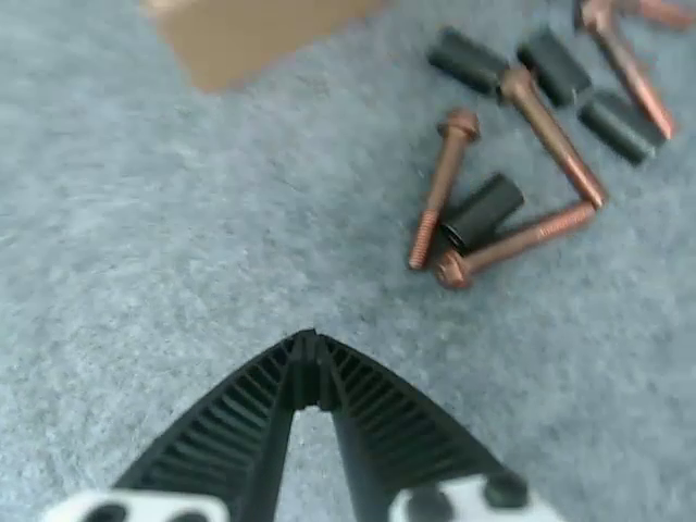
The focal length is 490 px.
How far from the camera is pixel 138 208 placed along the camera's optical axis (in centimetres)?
23.8

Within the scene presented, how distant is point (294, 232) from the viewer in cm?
23.2

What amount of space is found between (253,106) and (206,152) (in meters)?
0.03

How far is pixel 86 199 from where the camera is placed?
24.0 centimetres

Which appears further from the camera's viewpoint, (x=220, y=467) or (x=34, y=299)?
(x=34, y=299)

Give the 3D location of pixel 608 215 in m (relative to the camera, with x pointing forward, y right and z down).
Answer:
(0.227, 0.120, -0.021)

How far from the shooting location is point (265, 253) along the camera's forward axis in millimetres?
231

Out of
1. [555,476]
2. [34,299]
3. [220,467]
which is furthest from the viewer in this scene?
[34,299]

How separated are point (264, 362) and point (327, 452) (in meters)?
0.12

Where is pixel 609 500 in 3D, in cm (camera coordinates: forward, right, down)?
(21.1, 11.3, 10.3)

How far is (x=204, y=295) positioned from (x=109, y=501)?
0.534 feet

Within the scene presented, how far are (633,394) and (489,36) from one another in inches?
7.08

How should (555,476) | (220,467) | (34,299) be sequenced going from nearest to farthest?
1. (220,467)
2. (555,476)
3. (34,299)

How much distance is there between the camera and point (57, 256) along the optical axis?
23.6 centimetres

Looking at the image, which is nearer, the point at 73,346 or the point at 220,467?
the point at 220,467

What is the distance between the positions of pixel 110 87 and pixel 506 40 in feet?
0.65

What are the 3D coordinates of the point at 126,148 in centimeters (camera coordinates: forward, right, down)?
(24.3, -10.9, -5.6)

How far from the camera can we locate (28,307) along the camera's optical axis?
9.19 inches

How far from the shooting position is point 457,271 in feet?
0.69

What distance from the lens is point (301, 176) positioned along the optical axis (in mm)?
236

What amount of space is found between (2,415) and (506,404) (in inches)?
9.09

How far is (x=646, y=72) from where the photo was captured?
23.6 centimetres

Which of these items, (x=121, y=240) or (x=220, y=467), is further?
(x=121, y=240)
